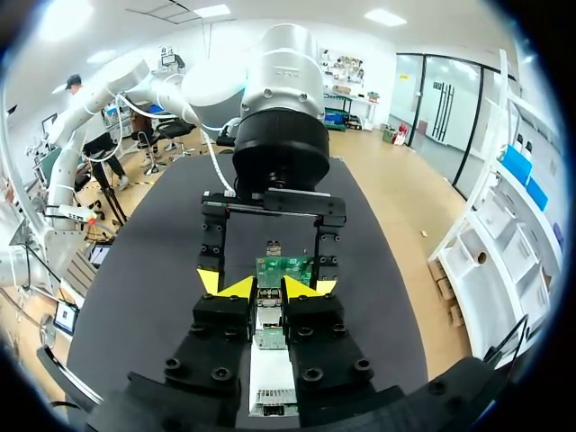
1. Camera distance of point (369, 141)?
Roughly 3.090 m from the viewpoint.
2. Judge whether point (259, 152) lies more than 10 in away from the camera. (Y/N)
N
